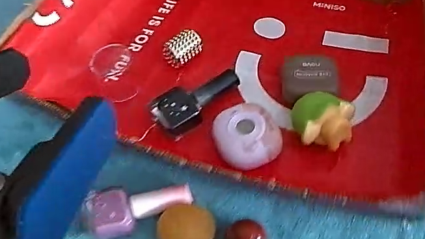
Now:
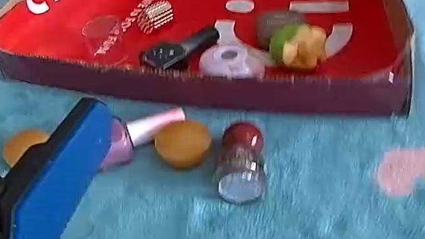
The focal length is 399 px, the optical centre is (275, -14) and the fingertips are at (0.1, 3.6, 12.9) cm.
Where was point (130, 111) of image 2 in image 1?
[134, 170]
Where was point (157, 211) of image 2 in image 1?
out of view
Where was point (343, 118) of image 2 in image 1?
[355, 214]
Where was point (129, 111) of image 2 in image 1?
[134, 169]
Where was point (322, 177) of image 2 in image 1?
out of view
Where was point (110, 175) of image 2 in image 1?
out of view
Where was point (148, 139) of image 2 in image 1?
[151, 214]
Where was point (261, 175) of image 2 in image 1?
out of view
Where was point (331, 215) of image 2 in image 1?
out of view
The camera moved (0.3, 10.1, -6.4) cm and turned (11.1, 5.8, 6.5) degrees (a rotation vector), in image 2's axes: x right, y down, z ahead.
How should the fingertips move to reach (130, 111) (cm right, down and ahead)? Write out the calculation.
Same point in image 1: (134, 170)
Lens distortion: too large to triangulate
Estimated depth ≈ 28.6 cm
Right of the camera ≈ -11.3 cm
Down from the camera ≈ 9.7 cm
Offset = (right, down, depth) - fingertips = (-11.3, 9.7, 28.6) - (0.1, 3.6, 12.9) = (-11.4, 6.1, 15.7) cm
Between the fingers? no
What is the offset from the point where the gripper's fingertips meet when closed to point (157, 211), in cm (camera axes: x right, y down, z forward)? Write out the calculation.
Same point in image 1: out of view, so can't triangulate
Estimated depth ≈ 20.2 cm
Right of the camera ≈ -7.0 cm
Down from the camera ≈ 13.3 cm
Offset = (right, down, depth) - fingertips = (-7.0, 13.3, 20.2) - (0.1, 3.6, 12.9) = (-7.1, 9.7, 7.3) cm
Between the fingers? no
